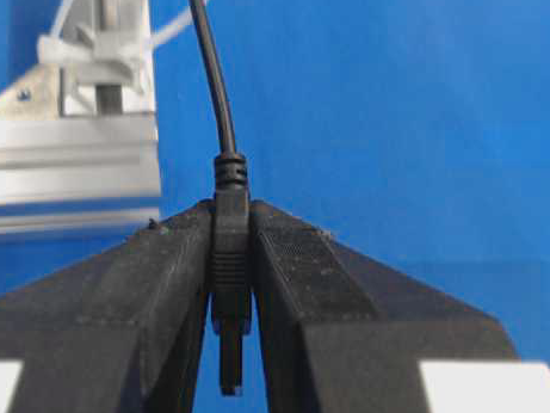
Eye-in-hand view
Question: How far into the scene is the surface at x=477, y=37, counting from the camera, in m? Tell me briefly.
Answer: The range from the camera to the surface at x=477, y=37 is 0.313 m.

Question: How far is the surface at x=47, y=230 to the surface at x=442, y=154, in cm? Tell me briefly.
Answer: The real-world distance between the surface at x=47, y=230 and the surface at x=442, y=154 is approximately 14.4 cm.

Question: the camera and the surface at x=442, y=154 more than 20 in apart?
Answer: no

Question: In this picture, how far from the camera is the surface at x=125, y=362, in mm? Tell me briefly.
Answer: The estimated depth of the surface at x=125, y=362 from the camera is 68 mm.

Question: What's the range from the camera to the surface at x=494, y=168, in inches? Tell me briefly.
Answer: Relative to the camera, the surface at x=494, y=168 sits at a depth of 11.2 in.

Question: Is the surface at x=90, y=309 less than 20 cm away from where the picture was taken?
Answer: yes

